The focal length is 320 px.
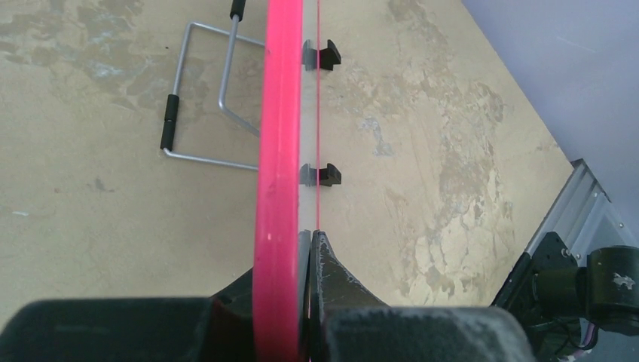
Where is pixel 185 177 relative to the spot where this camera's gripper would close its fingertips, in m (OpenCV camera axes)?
(-0.121, -0.030, 0.152)

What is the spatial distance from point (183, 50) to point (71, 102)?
0.114 metres

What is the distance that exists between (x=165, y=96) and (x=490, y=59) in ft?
1.756

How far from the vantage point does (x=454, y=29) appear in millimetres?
546

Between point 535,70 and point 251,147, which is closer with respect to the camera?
point 251,147

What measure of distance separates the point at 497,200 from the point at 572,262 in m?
0.163

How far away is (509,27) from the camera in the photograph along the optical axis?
565mm

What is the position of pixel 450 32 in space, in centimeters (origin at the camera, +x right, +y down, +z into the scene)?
(21.2, -25.5, 53.9)

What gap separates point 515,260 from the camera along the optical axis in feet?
1.515

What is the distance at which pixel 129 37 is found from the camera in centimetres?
31.1

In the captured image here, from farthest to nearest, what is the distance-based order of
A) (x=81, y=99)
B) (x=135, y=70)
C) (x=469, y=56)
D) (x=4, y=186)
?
1. (x=469, y=56)
2. (x=135, y=70)
3. (x=81, y=99)
4. (x=4, y=186)

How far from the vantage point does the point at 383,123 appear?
42.2 centimetres

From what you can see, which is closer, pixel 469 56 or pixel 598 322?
pixel 598 322

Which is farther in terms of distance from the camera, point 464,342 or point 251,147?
point 251,147

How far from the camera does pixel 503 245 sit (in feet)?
1.508

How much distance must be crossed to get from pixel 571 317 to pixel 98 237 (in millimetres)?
537

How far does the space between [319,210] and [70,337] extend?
0.321m

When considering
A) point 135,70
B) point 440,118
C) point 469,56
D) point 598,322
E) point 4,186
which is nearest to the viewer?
point 4,186

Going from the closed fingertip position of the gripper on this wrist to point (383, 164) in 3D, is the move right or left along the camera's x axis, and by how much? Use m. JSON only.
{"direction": "right", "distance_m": 0.081}

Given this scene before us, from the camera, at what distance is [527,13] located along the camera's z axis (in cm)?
53.9

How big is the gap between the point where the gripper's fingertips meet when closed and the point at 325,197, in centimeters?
21.0

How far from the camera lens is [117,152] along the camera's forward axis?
0.281 metres

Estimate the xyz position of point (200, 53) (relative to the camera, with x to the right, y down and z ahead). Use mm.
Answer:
(-131, -137, 338)

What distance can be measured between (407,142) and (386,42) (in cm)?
15.3

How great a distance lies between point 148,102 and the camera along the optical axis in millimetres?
303

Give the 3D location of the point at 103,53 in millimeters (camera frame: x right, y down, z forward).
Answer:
(-205, -120, 297)

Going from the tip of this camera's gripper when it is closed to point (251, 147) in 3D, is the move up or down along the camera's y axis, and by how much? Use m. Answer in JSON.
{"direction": "up", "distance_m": 0.062}
